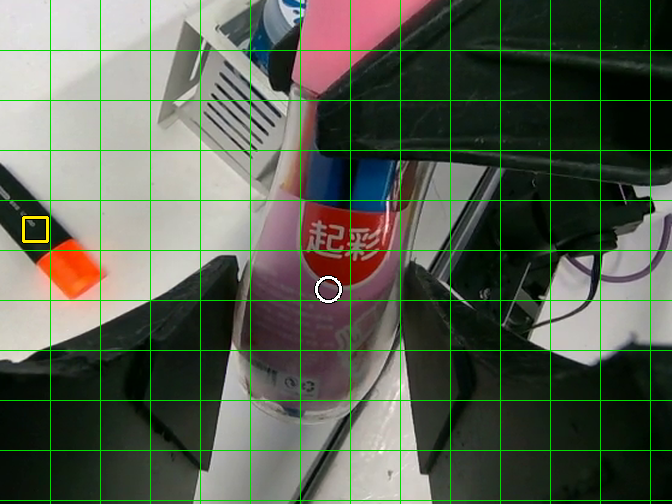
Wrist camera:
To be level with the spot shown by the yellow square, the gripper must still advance 4.2 inches.
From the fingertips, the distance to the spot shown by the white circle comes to 1.2 inches.
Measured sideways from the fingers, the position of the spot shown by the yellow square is 7.5 inches left.
